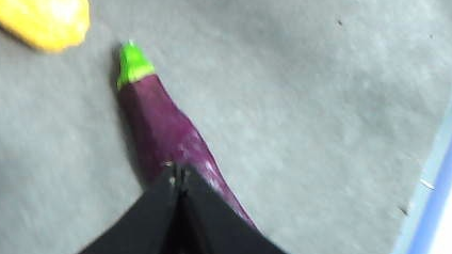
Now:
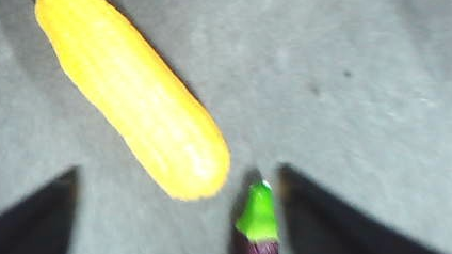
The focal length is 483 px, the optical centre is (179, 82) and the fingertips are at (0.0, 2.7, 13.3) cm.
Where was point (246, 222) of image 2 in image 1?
[125, 73]
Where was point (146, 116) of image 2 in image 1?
out of view
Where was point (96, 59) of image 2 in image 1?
out of view
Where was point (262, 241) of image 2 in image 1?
[143, 77]
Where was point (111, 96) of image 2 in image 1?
out of view
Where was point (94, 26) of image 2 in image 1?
out of view
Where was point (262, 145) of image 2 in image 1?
[119, 22]
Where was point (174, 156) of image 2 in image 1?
out of view
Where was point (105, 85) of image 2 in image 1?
out of view
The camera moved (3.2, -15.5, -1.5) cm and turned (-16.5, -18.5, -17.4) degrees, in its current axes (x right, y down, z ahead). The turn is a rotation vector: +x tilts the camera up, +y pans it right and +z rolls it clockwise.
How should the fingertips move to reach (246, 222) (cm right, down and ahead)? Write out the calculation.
In image 1: (125, 73)
Lens distortion: small
Corrected for the turn = (125, 73) rotated by (16.5, 18.5, 17.4) degrees = (311, -64)
Disparity in y = -64 − 222 = -286 px
Pixels from centre = -64 − 82 = -146 px
Depth = (focal length × move down − pixels from centre × move ahead) / disparity = (483 × (-15.5) − (-146) × (-1.5)) / (-286) = (-7486.5 − 219) / (-286) = -7705.5 / (-286) = 26.9 cm
Right of the camera = (x − centre x) × depth / focal length = (246 − 179) × 26.9 / 483 = 3.7 cm
Down from the camera = (y − centre y) × depth / focal length = (222 − 82) × 26.9 / 483 = 7.8 cm
From the fingertips = (right, down, depth) − fingertips = (3.7, 7.8, 26.9) − (0.0, 2.7, 13.3) = (3.7, 5.1, 13.6) cm
Would closing now pinch that exact spot? no
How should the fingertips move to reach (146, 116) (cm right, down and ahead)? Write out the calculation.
In image 1: out of view, so can't triangulate
Depth ≈ 23.9 cm
Right of the camera = (x − centre x) × depth / focal length = (146 − 179) × 23.9 / 483 = -1.6 cm
Down from the camera = (y − centre y) × depth / focal length = (116 − 82) × 23.9 / 483 = 1.7 cm
From the fingertips = (right, down, depth) − fingertips = (-1.6, 1.7, 23.9) − (0.0, 2.7, 13.3) = (-1.6, -1.0, 10.6) cm
Would closing now pinch that exact spot? no
